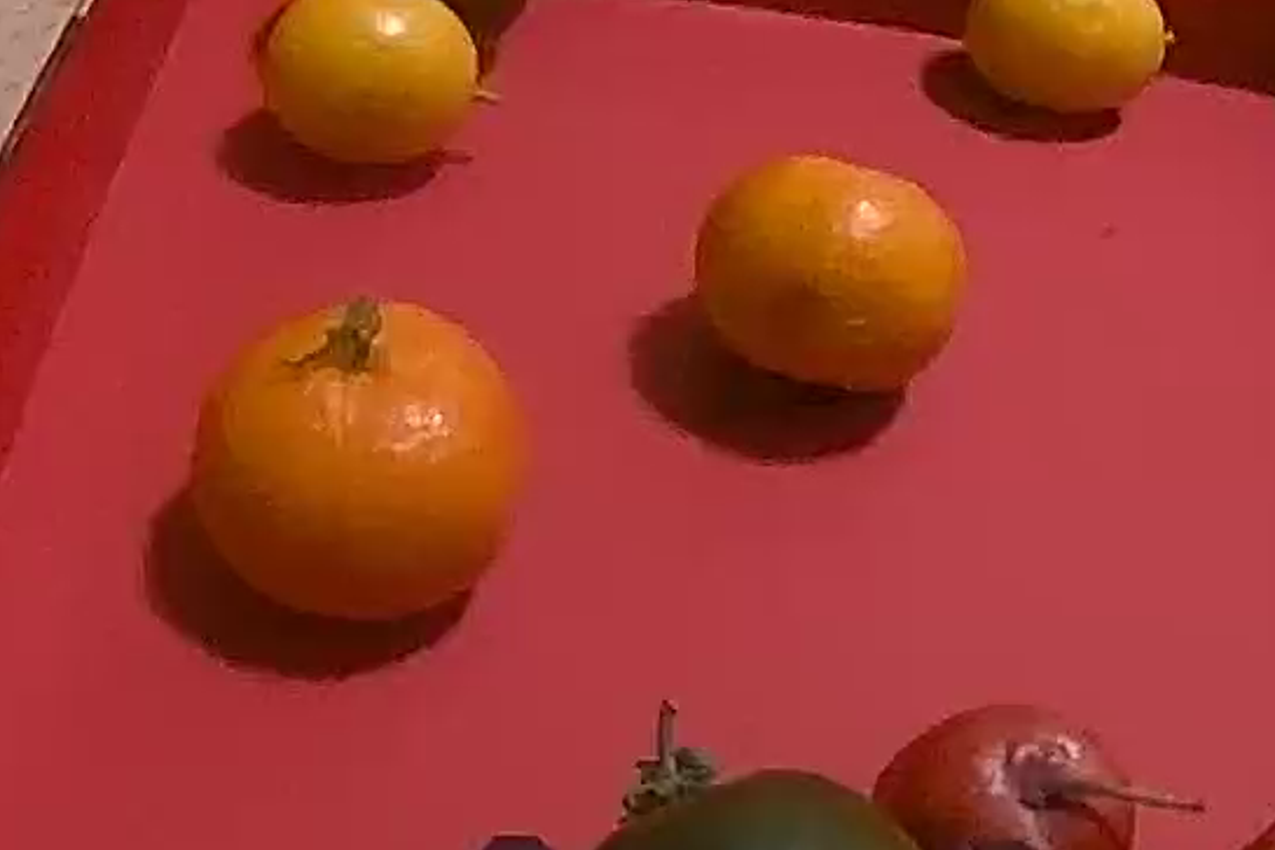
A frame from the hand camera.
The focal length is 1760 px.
If the largest were dragged vertically to the bottom of the photo, would the bottom-left quarter contain it?
=> yes
Is a right pan the correct fix for the largest being off-centre?
=> no
